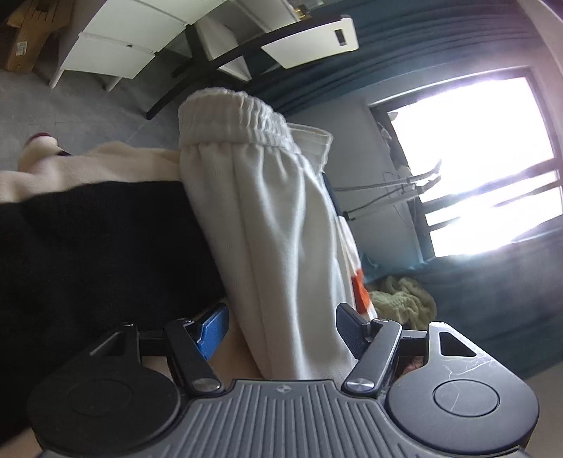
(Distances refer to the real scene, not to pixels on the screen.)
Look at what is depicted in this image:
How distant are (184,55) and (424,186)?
1.610 metres

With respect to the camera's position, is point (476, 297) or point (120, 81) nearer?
point (120, 81)

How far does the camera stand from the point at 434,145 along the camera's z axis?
4.760ft

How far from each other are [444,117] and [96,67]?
1.915 metres

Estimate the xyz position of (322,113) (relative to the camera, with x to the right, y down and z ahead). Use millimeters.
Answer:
(236, -818, 1503)

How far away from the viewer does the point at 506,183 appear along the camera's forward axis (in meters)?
1.292

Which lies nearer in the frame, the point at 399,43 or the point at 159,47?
the point at 159,47

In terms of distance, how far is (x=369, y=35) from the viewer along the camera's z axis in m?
1.151

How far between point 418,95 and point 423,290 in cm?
124.8

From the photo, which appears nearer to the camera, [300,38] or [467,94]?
[300,38]

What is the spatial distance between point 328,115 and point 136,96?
1118mm

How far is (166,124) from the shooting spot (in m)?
1.094

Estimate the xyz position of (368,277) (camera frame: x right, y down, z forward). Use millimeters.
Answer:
(474, 188, 1422)

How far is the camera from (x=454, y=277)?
4.591ft

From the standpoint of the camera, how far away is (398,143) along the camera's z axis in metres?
1.463

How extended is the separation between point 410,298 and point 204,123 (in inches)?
56.82

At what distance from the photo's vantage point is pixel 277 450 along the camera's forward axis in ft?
0.132

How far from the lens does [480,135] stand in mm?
1296

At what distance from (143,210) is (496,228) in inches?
78.90

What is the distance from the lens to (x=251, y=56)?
4.099 feet

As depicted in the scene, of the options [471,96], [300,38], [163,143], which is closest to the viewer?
[300,38]

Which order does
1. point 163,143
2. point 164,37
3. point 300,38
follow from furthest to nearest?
point 163,143, point 300,38, point 164,37

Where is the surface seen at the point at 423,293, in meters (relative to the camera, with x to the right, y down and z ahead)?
(0.817, 0.294, 1.380)
